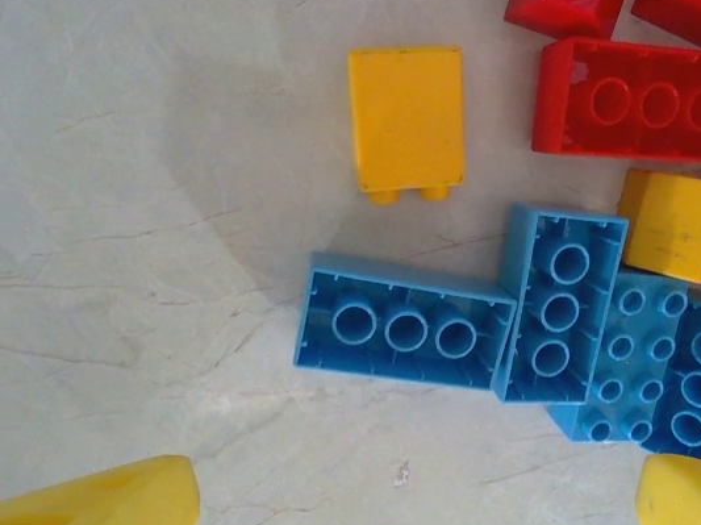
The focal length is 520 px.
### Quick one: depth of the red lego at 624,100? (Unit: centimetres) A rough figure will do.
15 centimetres.

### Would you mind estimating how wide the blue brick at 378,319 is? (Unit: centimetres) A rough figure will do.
3 centimetres.

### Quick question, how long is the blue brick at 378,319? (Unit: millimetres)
63 millimetres.

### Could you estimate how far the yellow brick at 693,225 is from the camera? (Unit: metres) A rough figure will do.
0.16 metres.

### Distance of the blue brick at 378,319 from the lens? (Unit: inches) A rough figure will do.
6 inches.

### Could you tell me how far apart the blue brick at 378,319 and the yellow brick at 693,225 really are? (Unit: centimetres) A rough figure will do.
10 centimetres.

